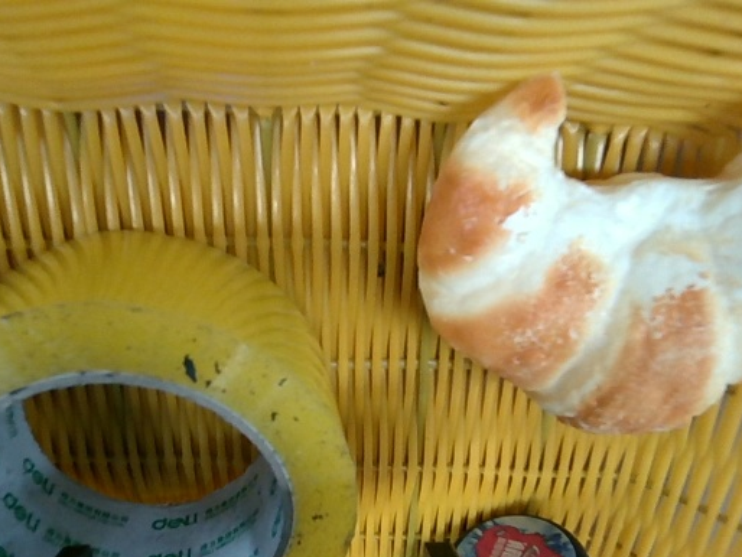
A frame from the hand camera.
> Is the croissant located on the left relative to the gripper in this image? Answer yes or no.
No.
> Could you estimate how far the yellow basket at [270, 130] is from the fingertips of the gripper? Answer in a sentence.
I estimate 11.7 cm.
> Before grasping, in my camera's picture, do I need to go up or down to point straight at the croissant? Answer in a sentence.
It has to go up to point at the croissant.
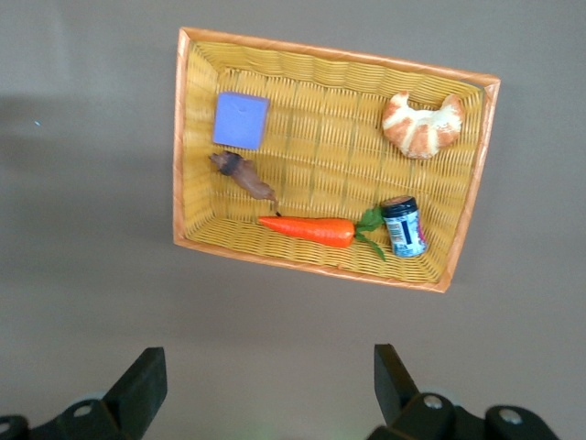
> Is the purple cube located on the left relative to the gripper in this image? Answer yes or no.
Yes.
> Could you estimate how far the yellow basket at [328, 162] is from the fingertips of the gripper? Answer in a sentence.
I estimate 38.9 cm.
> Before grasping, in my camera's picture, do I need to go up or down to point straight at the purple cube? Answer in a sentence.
It has to go up to point at the purple cube.
